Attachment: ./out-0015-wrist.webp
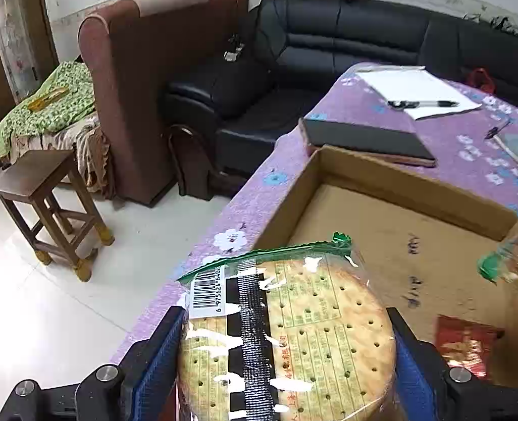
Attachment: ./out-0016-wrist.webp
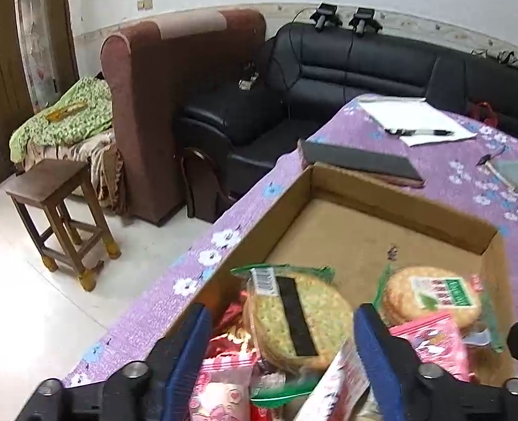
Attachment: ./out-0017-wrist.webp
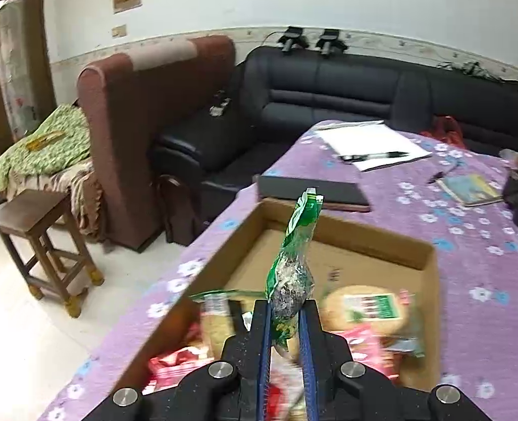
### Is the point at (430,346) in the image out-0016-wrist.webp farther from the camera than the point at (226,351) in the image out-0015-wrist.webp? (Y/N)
Y.

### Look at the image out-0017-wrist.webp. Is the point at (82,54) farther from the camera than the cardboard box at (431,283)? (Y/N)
Y.

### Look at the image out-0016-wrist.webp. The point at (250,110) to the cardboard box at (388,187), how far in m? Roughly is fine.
1.09 m.

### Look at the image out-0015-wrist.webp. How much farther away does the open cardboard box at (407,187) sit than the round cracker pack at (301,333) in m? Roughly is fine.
0.16 m.

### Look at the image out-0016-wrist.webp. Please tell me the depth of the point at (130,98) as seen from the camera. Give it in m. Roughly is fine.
1.05 m.

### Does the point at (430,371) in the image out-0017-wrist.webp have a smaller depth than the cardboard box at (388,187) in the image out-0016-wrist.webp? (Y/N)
Y.

